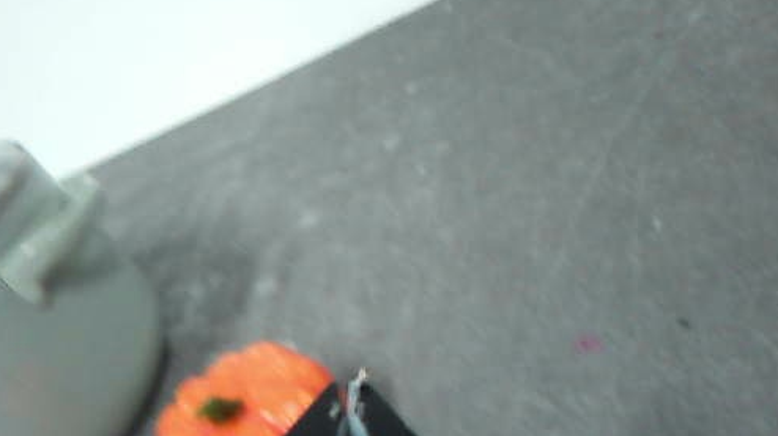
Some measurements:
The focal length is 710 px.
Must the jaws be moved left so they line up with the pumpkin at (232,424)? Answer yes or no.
Yes.
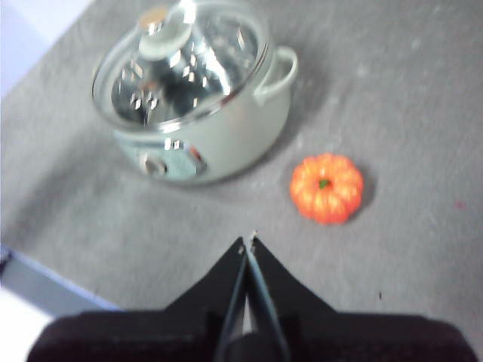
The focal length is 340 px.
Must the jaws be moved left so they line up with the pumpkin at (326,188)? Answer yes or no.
No.
